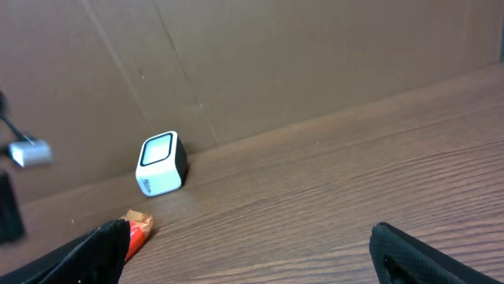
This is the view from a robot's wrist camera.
Teleop check — nudging the hand 0.13 meters forward, would it still be short of the orange-edged packet? Return a boolean.
true
In this picture, the orange-edged packet is left of the gripper or right?
left
